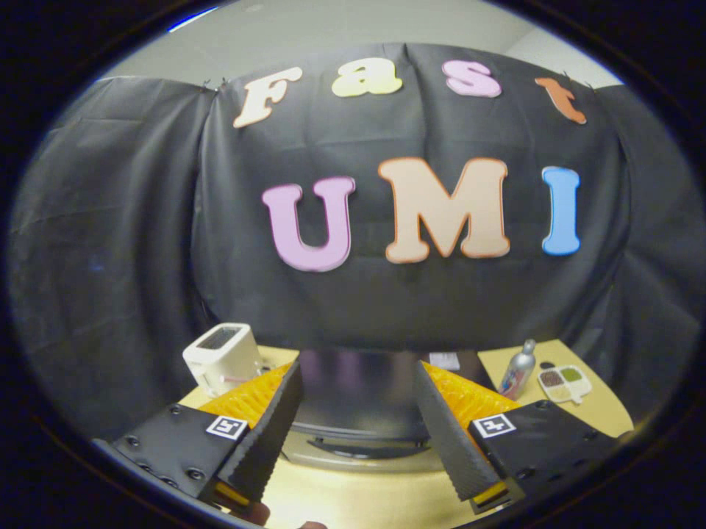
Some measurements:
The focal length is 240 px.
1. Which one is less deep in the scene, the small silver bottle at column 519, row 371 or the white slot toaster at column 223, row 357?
small silver bottle
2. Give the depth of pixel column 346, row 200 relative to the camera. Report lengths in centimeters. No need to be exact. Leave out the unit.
64
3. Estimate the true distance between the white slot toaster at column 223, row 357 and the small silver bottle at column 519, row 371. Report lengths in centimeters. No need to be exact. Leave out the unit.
63
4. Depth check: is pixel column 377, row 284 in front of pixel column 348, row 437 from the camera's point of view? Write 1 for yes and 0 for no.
0
